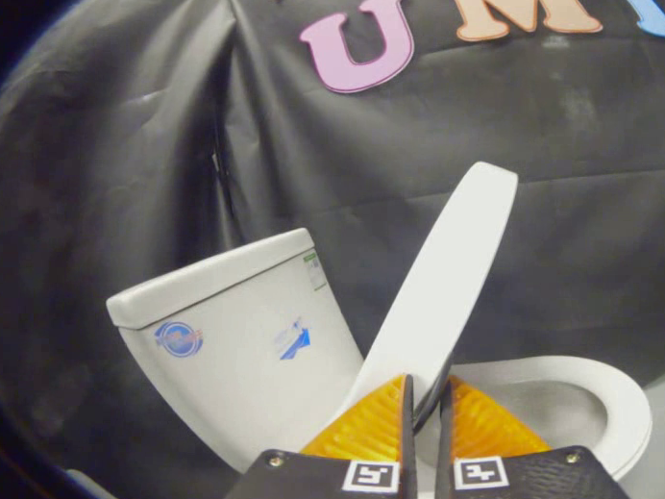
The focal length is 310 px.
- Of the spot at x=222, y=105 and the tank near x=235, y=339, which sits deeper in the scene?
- The spot at x=222, y=105, I'd say.
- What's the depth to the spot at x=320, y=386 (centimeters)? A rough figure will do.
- The spot at x=320, y=386 sits about 43 cm away.
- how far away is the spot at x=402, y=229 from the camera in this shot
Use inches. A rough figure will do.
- Somewhere near 29 in.
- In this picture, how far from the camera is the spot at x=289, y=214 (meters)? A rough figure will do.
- Depth: 0.87 m.
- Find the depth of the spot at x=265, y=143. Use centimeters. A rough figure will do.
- That's 83 cm.
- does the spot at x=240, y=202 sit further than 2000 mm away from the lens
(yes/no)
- no
